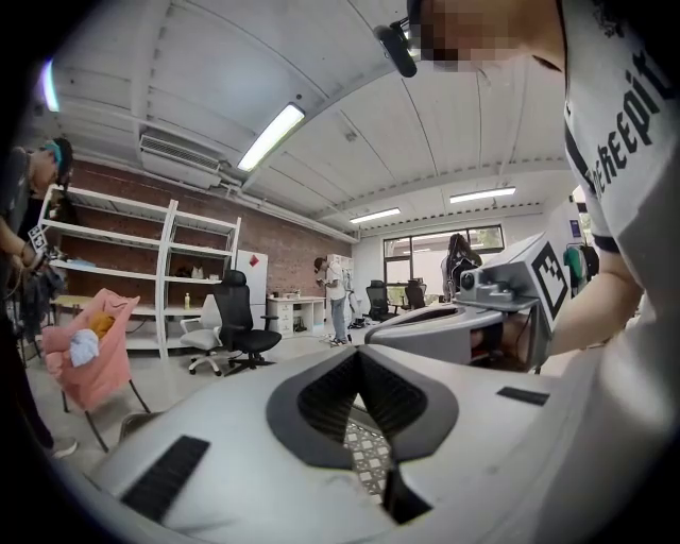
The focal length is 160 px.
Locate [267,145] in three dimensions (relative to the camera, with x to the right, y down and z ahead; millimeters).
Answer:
(-802, -1215, 1236)

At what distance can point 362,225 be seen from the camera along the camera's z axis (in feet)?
14.097

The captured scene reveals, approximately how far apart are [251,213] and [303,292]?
6.189 ft

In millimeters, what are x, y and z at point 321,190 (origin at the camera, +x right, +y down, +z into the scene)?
(-486, -1378, 2637)

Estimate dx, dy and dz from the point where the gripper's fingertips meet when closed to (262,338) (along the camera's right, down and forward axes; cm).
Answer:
(-80.3, 59.5, 119.6)

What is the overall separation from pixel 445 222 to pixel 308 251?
10.674 ft

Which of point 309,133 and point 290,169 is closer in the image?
point 309,133

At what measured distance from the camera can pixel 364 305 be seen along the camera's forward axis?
4.351m

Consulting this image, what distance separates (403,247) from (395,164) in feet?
8.210

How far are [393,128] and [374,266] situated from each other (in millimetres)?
3307

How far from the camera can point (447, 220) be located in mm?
3306

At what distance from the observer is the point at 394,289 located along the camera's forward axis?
13.393 feet

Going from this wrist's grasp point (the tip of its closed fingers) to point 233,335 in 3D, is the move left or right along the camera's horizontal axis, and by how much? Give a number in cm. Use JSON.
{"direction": "left", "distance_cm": 95.9}

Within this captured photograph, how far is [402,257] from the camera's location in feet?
13.500

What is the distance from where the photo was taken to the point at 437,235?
3678 millimetres

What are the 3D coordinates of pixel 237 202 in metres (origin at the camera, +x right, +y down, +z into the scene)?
(-1.794, -1.067, 2.160)

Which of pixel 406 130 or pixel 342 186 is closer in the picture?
pixel 406 130

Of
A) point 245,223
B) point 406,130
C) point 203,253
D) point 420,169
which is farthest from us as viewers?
point 245,223

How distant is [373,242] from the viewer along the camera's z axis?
4.401 m

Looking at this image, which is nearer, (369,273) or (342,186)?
(342,186)

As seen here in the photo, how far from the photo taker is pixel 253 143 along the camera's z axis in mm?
1195

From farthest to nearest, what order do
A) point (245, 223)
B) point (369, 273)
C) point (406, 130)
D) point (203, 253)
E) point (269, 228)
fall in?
1. point (369, 273)
2. point (269, 228)
3. point (245, 223)
4. point (203, 253)
5. point (406, 130)

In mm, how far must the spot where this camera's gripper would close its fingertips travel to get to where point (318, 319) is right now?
3305

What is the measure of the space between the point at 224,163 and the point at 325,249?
111.95 inches

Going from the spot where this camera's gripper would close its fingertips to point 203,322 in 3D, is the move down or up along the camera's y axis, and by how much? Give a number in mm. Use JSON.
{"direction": "down", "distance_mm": 543}

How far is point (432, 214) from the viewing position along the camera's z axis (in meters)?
3.414

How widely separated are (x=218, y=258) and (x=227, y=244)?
26.0 centimetres
